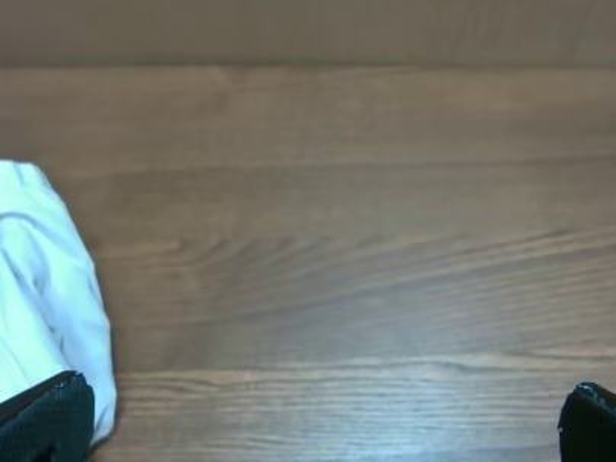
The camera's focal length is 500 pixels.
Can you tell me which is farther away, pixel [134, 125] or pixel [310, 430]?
pixel [134, 125]

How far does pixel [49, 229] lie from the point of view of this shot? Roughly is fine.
41 cm

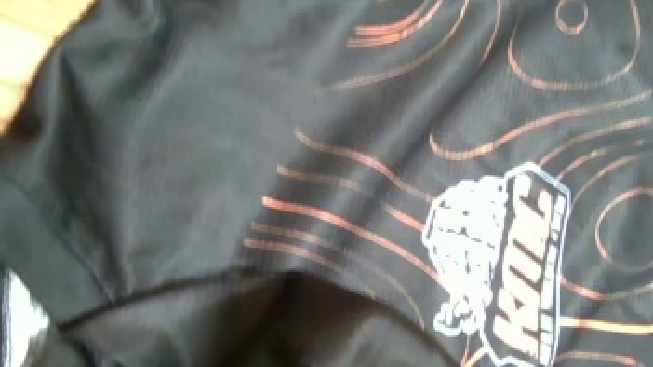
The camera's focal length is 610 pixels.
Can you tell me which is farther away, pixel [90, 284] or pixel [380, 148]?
pixel [380, 148]

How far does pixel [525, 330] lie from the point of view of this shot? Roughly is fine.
22 cm

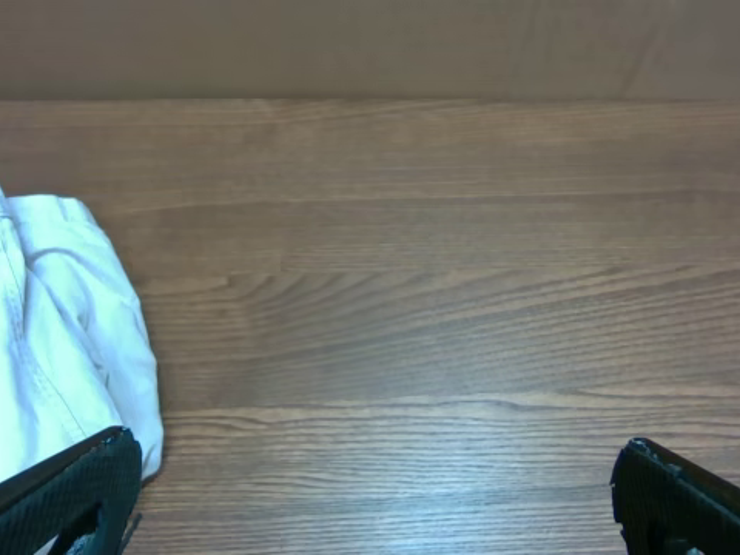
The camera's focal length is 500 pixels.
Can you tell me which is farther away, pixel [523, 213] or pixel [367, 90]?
pixel [367, 90]

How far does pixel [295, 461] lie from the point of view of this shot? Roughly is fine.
36 cm

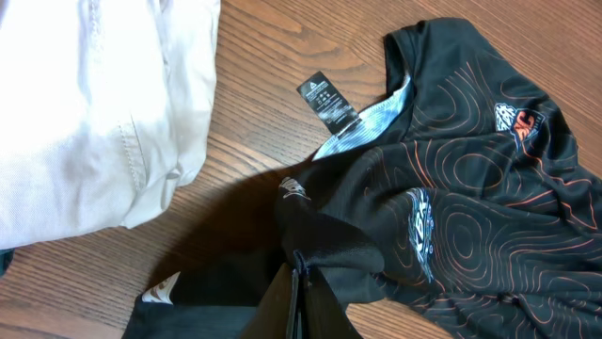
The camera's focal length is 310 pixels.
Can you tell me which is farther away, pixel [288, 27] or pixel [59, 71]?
pixel [288, 27]

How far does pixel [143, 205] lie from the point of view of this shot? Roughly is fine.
18 cm

